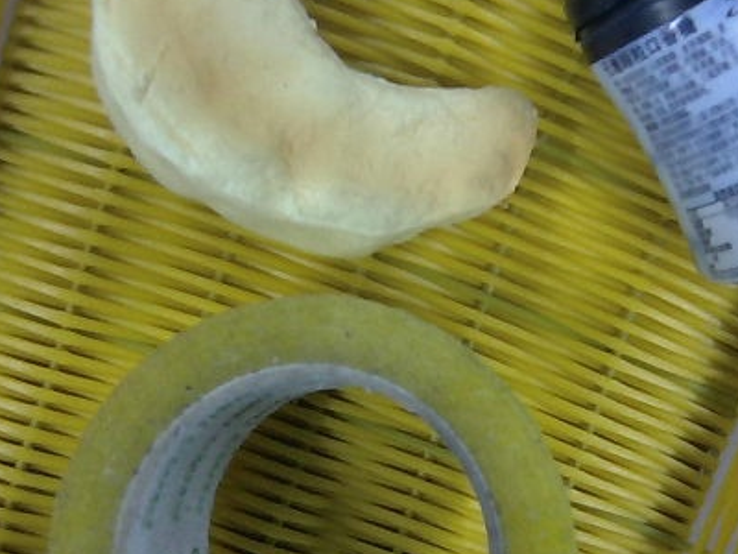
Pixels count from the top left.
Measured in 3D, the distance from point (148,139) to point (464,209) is 7.0 centimetres.
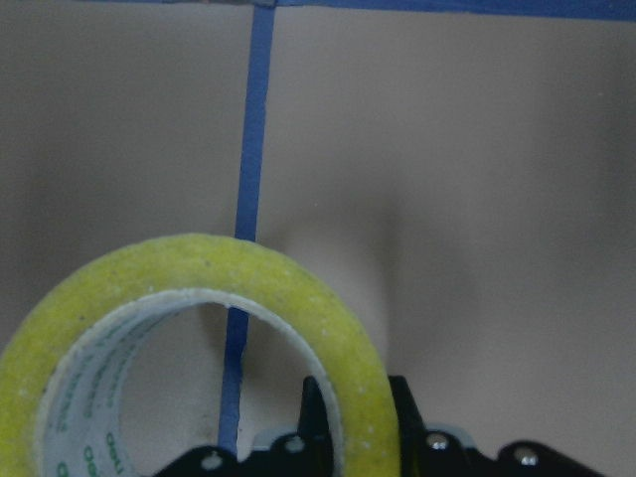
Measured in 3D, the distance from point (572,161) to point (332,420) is 16.0 centimetres.
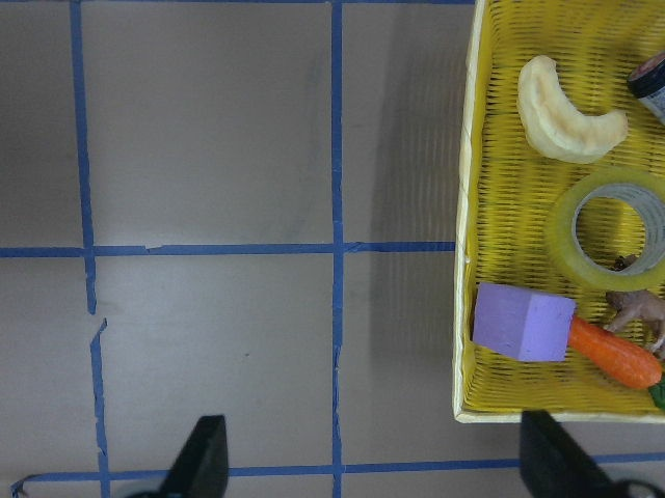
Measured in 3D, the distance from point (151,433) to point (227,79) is 36.3 centimetres.
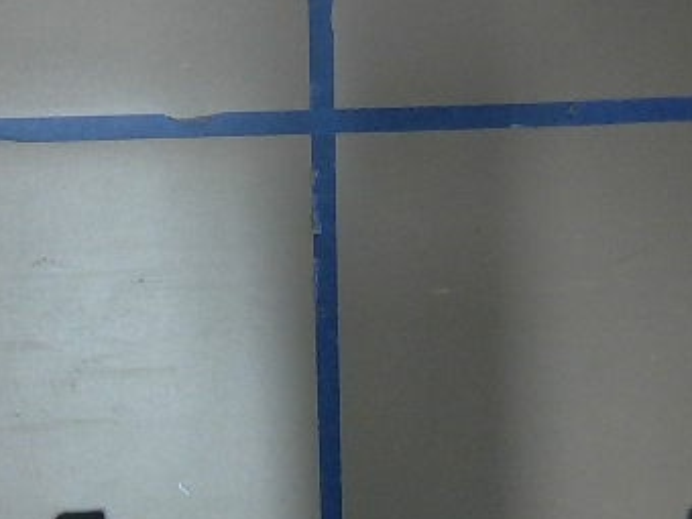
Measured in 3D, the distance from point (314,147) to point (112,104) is 8.2 centimetres.
